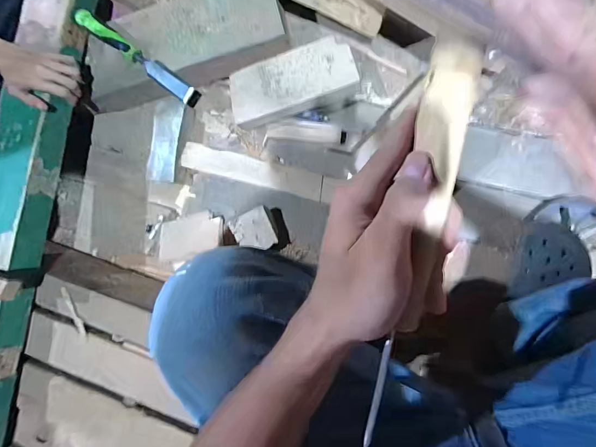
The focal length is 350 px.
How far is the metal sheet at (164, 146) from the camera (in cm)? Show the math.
Edges: (171, 99), (159, 182)
Real span ≈ 17.0 cm
Span in pixels = √((171 − 159)² + (182 − 99)²) = 84 px
Depth = focal length × real span ÷ span in pixels = 350 × 17.0 ÷ 84 = 70.8 cm
